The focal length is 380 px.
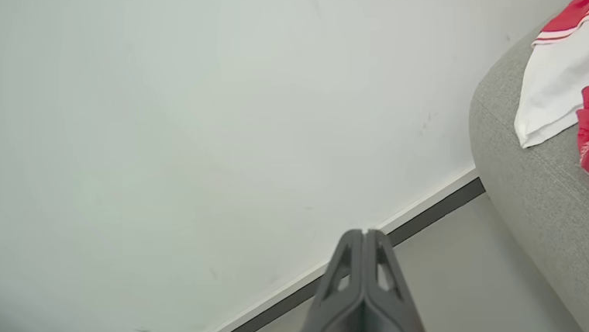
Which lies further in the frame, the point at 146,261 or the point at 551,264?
the point at 146,261

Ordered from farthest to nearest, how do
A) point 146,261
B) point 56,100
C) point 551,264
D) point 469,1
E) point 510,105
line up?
point 146,261, point 56,100, point 469,1, point 510,105, point 551,264

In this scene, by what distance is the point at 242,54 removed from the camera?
66.3cm

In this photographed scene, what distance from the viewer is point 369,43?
63.8 centimetres

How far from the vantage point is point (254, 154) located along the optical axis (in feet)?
2.428

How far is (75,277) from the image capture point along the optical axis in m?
0.901

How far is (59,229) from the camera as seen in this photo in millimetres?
843

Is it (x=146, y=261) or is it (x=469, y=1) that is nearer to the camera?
(x=469, y=1)

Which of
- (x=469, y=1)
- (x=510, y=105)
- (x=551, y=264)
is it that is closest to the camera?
(x=551, y=264)

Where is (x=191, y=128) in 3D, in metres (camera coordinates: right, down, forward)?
(-0.176, -0.063, 0.727)

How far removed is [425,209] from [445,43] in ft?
1.051

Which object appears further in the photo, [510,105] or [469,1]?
[469,1]

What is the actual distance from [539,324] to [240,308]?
0.675 meters

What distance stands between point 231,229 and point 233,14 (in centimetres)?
40.9

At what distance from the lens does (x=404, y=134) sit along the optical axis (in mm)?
702

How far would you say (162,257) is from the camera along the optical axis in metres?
0.866

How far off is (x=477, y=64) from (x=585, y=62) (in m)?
0.407

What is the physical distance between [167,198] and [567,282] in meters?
0.711

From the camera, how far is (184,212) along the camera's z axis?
2.651ft

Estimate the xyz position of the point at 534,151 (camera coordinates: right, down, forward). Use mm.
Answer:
(195, -14, 285)

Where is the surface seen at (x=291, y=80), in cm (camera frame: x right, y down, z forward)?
(-0.2, -14.3, 67.4)

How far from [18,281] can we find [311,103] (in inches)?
30.30

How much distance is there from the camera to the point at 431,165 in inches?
28.58
